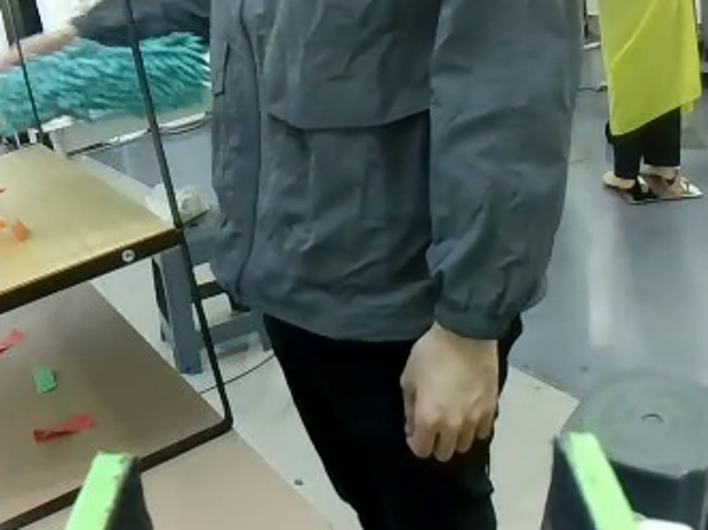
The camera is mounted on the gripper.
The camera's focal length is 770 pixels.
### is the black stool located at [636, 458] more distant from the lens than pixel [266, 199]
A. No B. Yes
B. Yes

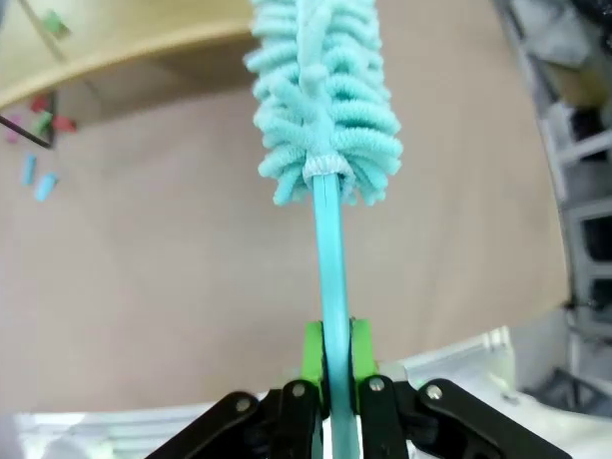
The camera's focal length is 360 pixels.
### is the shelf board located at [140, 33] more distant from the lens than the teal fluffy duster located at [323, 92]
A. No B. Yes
B. Yes

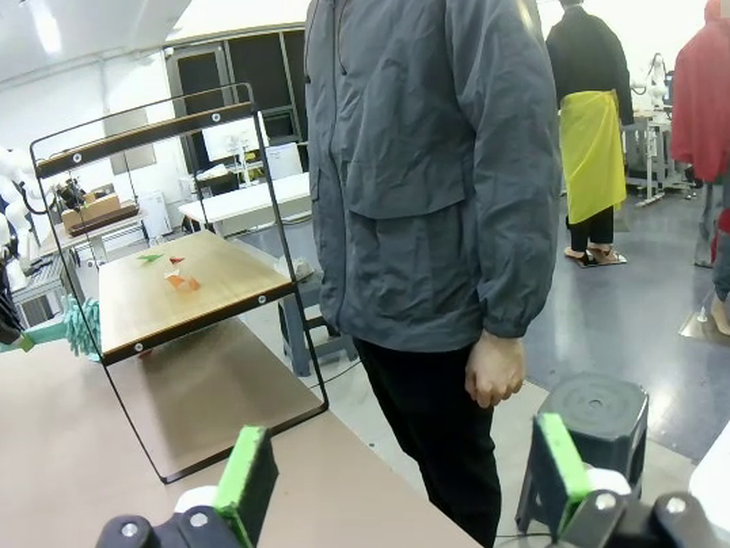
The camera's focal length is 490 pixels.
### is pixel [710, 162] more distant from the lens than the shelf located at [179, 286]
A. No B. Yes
B. Yes

